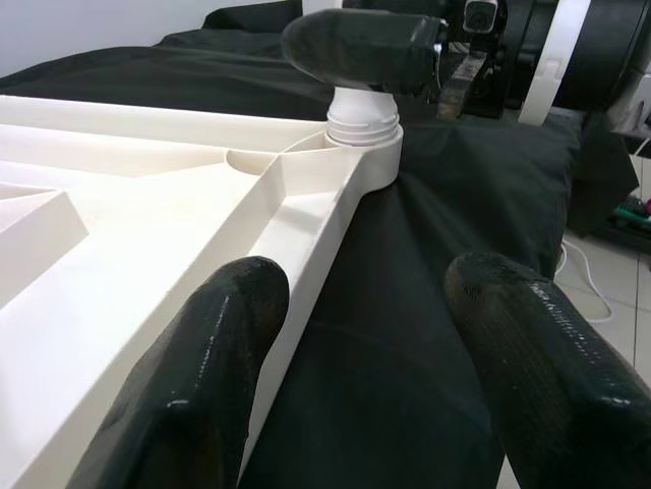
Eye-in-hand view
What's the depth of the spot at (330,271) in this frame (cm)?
The distance from the camera to the spot at (330,271) is 22.1 centimetres.
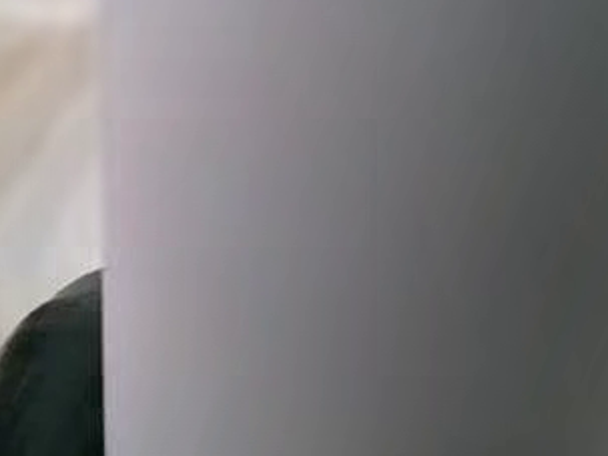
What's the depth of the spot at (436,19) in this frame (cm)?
The distance from the camera to the spot at (436,19) is 4.6 centimetres.
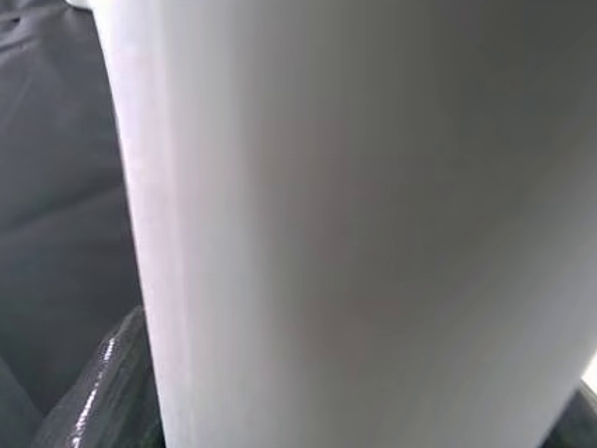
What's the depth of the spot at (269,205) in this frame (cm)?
The distance from the camera to the spot at (269,205) is 4.8 centimetres.
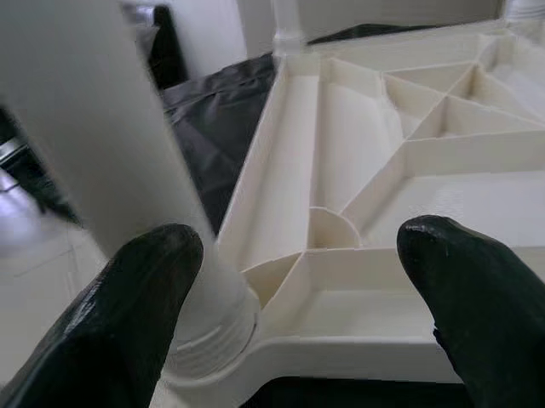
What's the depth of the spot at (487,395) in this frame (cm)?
The distance from the camera to the spot at (487,395) is 6.7 centimetres.
